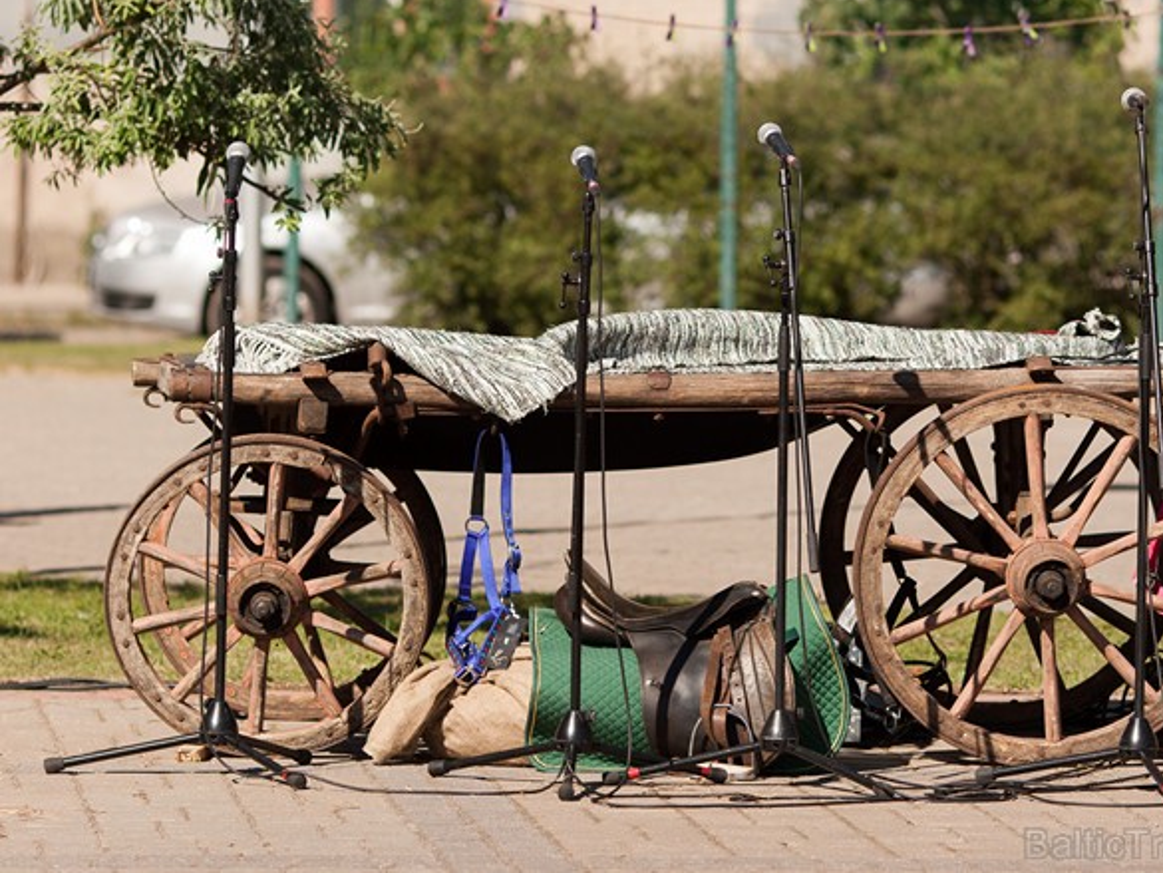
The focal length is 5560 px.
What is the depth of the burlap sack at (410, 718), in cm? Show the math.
Opposite edges: (448, 660), (376, 764)
Real size parallel to the image plane ~ 33.1 cm
Size in pixels = sqrt((448 - 376)**2 + (764 - 660)**2) = 126 px
Distance = focal length * real size / size in pixels = 5560 * 33.1 / 126 = 1460.6 cm
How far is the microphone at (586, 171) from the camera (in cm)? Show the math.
Opposite edges: (584, 144), (588, 191)
Real size parallel to the image plane ~ 11.7 cm
Size in pixels = sqrt((588 - 584)**2 + (191 - 144)**2) = 47 px
Distance = focal length * real size / size in pixels = 5560 * 11.7 / 47 = 1384.1 cm
